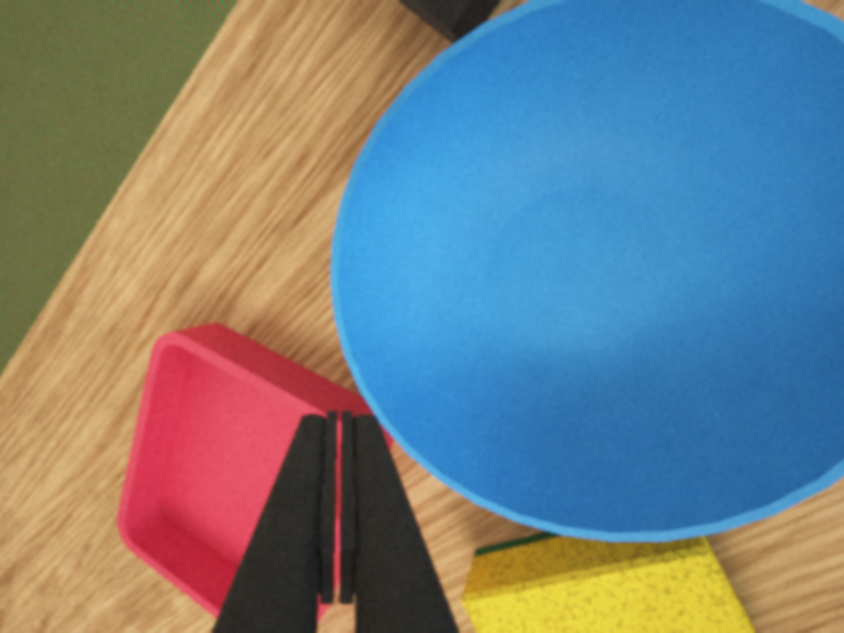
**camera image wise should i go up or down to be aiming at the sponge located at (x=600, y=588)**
down

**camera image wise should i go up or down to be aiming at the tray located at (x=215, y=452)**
down

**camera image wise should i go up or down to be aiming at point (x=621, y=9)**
up

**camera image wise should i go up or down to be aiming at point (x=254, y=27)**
up

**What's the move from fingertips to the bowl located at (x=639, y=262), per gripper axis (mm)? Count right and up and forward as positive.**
115, 4, 87

